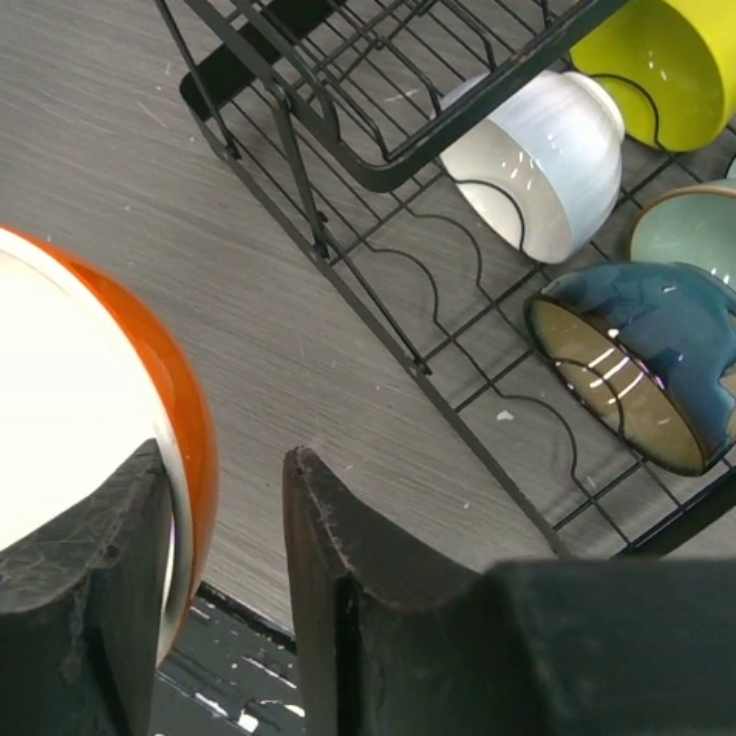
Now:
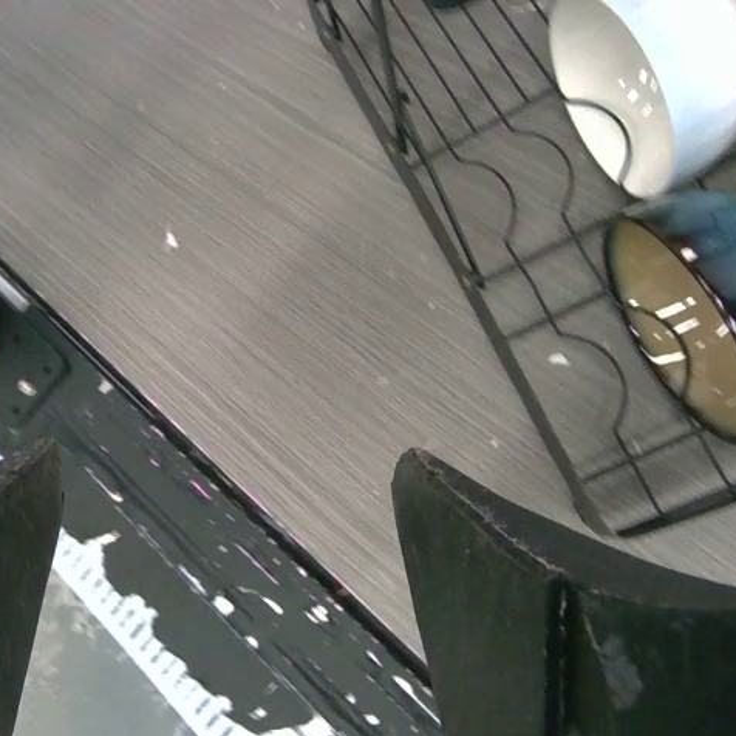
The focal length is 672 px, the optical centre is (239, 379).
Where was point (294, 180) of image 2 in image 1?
[219, 289]
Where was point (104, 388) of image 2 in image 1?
hidden
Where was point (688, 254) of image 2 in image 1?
[609, 331]
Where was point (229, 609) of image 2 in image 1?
[254, 725]
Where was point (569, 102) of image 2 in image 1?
[459, 182]
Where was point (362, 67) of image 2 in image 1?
[260, 172]
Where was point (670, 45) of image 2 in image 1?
[548, 145]
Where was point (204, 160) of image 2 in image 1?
[126, 283]
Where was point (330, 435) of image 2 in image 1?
hidden
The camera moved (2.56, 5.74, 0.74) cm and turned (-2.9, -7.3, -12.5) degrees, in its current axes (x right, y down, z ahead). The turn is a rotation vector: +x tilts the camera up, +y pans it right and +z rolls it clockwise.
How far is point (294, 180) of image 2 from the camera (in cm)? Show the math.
In image 1: (219, 289)
Lens distortion: small
Corrected for the turn = (219, 289) rotated by (2.9, 7.3, 12.5) degrees = (328, 261)
Shift in y = 261 − 180 = 81 px
Pixels from centre = 261 − 379 = -118 px
Depth = (focal length × move down − pixels from centre × move ahead) ÷ shift = (672 × 5.74 − (-118) × 0.74) ÷ 81 = (3857.28 − (-87.32)) ÷ 81 = 3944.6 ÷ 81 = 48.7 cm
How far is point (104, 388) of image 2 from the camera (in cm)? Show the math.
In image 1: hidden, so can't triangulate
Estimated depth ≈ 50.1 cm
